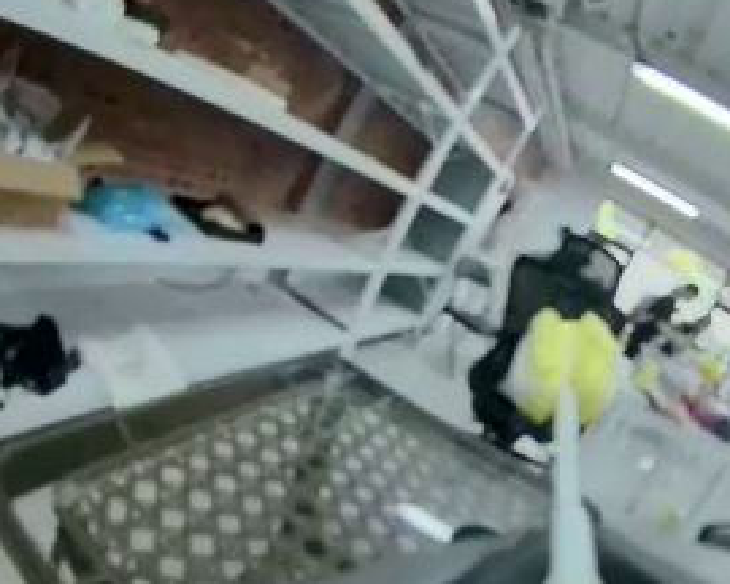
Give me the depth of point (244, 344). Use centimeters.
176.7 cm.
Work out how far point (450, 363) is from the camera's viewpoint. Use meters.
2.874 m.
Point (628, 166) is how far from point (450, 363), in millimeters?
3564 mm.
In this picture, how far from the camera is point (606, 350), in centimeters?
16.2 cm.
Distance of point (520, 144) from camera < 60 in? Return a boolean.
False
